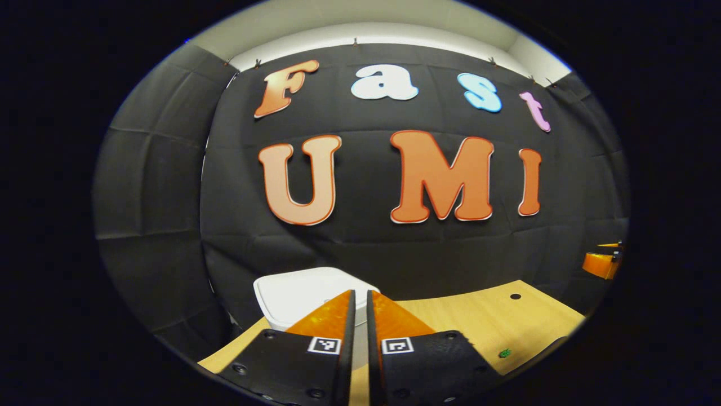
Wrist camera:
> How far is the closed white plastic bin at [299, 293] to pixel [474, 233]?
approx. 0.576 m
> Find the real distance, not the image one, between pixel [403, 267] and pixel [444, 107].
approx. 0.656 m
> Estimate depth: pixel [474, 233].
approx. 0.534 m
